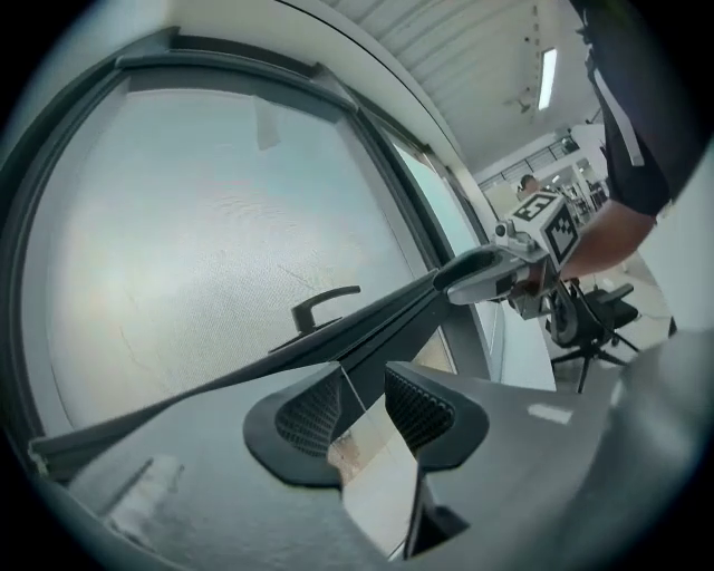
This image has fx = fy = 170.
What depth would a depth sensor at the camera report for the spot at pixel <393, 158>? A rough figure will do.
0.49 m
What's the distance between the spot at pixel <360, 216> and the spot at pixel <460, 162>? A rough figure will do.
3.15 m
Depth reading at the spot at pixel <275, 273>? A rough figure will do.
0.23 m
From the camera, how far is the spot at pixel <286, 273>? A rough figure will do.
0.25 m
So how far away from us is the spot at pixel <460, 162> in this picture? A rough figure will do.
2.28 m
Estimate how far from the lens the spot at pixel <463, 224> is. A rough figure will do.
1.52 m
